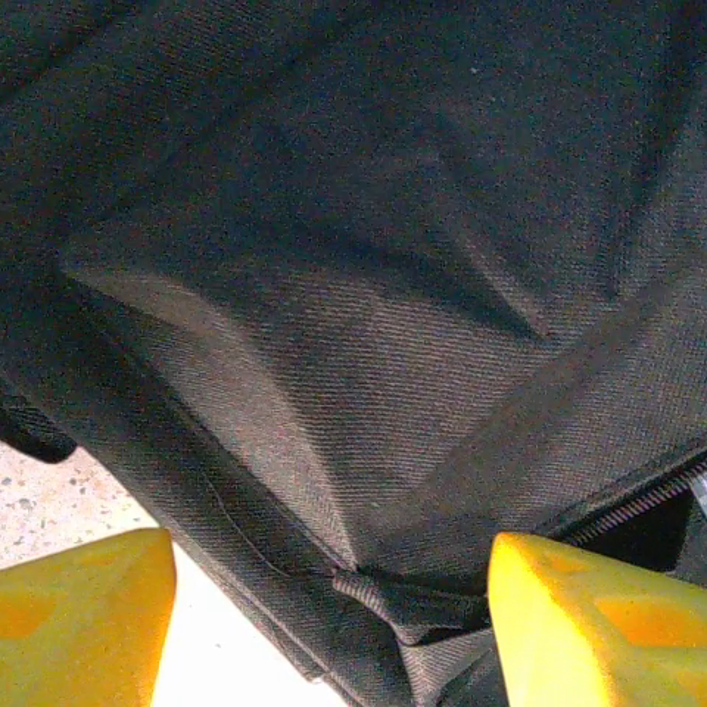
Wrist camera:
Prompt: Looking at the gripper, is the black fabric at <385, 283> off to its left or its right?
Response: It's right for the black fabric at <385, 283>.

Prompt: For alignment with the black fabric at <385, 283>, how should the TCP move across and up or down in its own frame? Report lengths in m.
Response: Move the gripper 0.011 meters right and 0.028 meters up.

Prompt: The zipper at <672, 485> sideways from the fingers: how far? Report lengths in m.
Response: Close to 0.092 meters right.

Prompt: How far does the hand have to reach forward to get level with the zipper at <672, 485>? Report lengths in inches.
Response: About 2.2 inches, forward only.

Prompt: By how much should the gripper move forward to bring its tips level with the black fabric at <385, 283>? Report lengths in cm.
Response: Roughly 5.5 centimeters.

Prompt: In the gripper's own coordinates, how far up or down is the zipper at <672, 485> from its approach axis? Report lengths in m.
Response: For the arm to point straight at the zipper at <672, 485>, its up/down shift in the tool frame is 0.029 meters down.

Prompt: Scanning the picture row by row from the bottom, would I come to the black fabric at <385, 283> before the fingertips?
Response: No.

